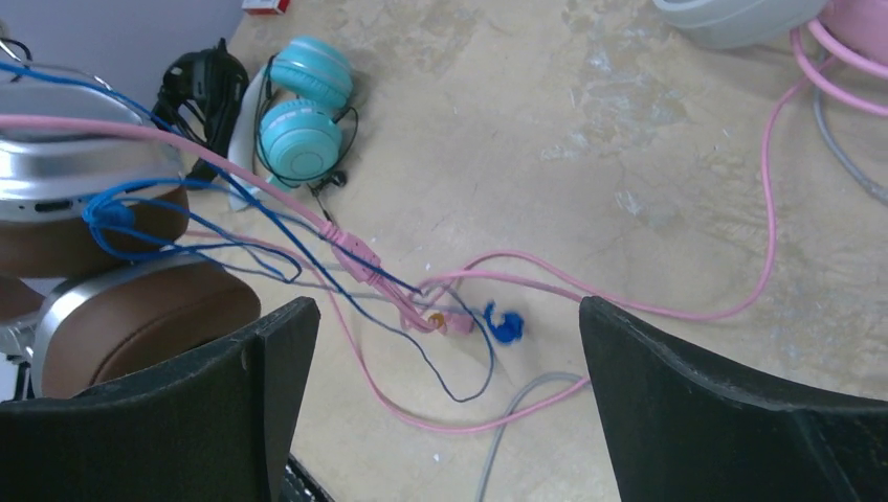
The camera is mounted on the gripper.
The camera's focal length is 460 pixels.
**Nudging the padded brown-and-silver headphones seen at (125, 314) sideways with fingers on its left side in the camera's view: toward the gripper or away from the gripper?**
toward the gripper

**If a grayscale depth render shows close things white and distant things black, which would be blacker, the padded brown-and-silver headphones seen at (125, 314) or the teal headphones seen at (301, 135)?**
the teal headphones

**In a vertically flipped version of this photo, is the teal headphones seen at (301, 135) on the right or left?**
left

